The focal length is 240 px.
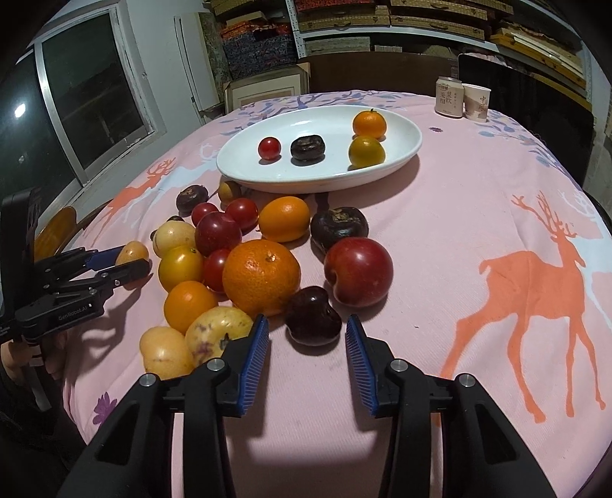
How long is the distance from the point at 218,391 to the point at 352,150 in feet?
0.73

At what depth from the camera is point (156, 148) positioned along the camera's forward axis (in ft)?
3.62

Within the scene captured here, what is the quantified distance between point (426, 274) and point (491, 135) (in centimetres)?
38.6

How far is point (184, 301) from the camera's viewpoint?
12.7 cm

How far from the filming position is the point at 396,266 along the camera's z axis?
0.511 feet

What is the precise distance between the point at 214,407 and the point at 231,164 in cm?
27.3

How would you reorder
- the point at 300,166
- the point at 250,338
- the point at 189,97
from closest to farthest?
the point at 250,338 → the point at 300,166 → the point at 189,97

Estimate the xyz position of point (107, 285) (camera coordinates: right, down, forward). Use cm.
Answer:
(-16.2, 1.9, 13.9)

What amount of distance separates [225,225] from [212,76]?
1.77 meters

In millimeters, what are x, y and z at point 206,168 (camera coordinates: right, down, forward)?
(-164, -151, 338)

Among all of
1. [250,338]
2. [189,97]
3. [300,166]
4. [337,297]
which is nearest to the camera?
[250,338]

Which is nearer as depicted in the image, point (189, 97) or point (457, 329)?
point (457, 329)

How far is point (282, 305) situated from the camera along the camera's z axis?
131mm

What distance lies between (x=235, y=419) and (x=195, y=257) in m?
0.11

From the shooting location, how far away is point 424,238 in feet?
0.55

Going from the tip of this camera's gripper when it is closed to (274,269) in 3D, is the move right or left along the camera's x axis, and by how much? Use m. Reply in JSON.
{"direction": "left", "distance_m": 0.019}

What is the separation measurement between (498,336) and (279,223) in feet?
0.56

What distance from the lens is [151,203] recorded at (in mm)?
267

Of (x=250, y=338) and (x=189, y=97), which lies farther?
(x=189, y=97)

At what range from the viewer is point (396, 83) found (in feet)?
3.17

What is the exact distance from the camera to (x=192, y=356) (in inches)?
4.04

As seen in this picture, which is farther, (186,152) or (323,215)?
(186,152)

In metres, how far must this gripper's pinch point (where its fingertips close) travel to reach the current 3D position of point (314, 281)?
0.04

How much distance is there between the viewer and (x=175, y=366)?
0.10 metres

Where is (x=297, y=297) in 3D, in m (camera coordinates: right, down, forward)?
(-0.005, 0.019, 0.121)

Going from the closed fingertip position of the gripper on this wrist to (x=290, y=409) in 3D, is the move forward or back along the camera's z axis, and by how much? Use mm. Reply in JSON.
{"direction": "back", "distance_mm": 24}

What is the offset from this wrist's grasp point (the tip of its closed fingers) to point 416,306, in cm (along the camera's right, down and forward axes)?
(6.6, -0.9, 0.4)
